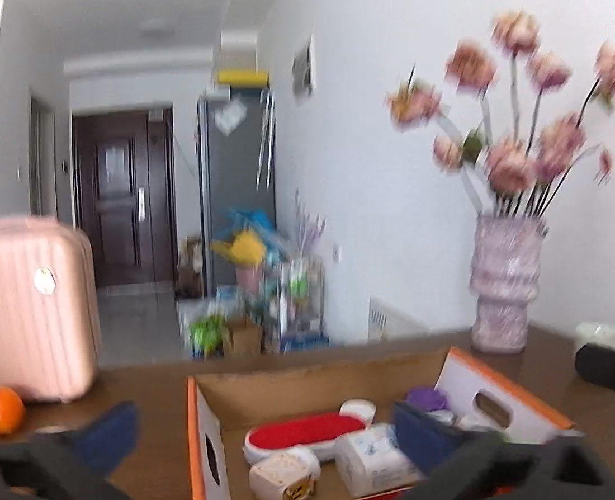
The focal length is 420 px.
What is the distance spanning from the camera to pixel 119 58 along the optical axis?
3838 mm

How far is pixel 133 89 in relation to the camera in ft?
13.819

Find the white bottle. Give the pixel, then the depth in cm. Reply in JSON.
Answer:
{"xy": [373, 461], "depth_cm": 31.9}

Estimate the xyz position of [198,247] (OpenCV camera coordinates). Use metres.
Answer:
(-1.057, -0.035, 3.993)

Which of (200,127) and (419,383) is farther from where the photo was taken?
(200,127)

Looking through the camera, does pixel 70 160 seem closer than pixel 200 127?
No

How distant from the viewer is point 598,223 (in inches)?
26.60

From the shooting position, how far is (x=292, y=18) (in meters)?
2.466

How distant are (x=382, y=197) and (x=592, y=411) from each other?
1219 millimetres

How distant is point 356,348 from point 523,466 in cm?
64.4

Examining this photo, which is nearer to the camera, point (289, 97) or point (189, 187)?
point (289, 97)

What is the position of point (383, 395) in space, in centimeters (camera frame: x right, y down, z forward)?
(9.6, 17.5, 48.2)

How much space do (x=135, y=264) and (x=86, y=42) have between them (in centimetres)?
252.6

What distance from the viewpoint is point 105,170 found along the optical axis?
425.1 cm

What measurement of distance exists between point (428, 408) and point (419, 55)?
3.834 ft

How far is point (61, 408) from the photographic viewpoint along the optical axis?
0.454m

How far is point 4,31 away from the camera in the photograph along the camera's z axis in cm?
202.5

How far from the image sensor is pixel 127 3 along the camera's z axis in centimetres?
273.8
